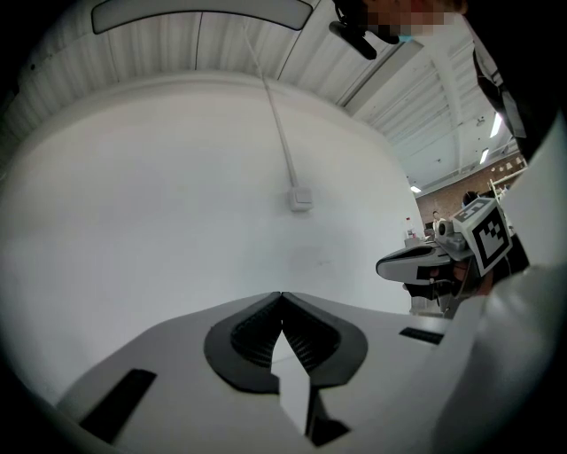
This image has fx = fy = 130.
Give me the depth of the small box located at x=300, y=199. Answer in millimeters.
493 mm
Give me the depth of pixel x=158, y=244. Answer in millimeters.
319 mm
Give me the depth of pixel x=276, y=156. Answer in millimeters.
557 mm
